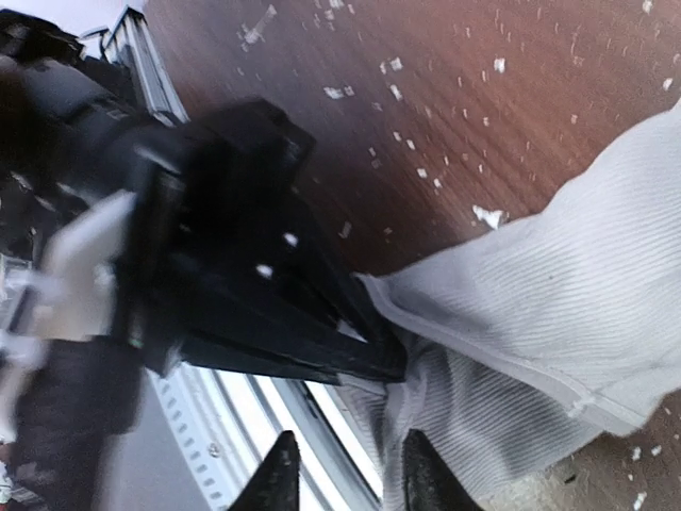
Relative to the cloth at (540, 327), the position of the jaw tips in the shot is lower.
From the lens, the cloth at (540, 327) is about 9.8 centimeters away.
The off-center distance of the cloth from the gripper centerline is 5.8 centimeters to the right.
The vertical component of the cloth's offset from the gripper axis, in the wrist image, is 2.7 centimeters up.
